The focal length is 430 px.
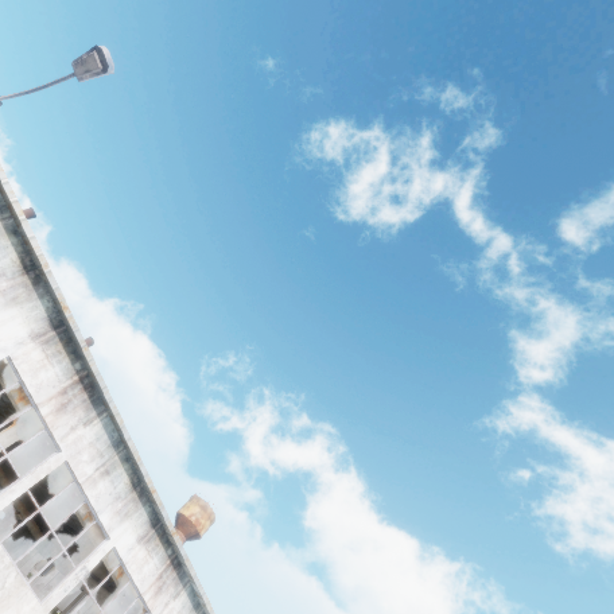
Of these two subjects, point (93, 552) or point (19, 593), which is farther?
point (93, 552)

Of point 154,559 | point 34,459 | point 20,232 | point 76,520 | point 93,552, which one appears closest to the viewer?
point 20,232

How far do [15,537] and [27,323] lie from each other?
25175mm

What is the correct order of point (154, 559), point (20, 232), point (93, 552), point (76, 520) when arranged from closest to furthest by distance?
point (20, 232), point (93, 552), point (154, 559), point (76, 520)

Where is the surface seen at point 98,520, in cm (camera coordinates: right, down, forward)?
(-754, 765, 1521)

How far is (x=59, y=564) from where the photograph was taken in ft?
86.0

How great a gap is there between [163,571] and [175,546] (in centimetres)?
108

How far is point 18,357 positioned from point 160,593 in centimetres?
1144

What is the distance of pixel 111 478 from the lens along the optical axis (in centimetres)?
1541

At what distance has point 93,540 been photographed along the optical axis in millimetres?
17967

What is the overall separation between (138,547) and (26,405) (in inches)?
271

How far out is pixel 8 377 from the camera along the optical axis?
49.1 ft

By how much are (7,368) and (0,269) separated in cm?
465

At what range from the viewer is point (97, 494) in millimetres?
14988

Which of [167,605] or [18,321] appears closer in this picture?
[18,321]

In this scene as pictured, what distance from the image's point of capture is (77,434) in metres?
14.3

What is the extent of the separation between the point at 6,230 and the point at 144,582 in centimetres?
1405

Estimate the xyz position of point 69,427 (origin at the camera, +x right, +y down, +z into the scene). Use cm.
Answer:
(-806, 404, 1407)

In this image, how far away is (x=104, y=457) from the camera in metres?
15.2

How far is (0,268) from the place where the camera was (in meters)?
12.2

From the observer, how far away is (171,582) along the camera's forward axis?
17831 mm

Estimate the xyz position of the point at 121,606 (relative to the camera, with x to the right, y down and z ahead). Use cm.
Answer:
(-836, 1336, 1912)
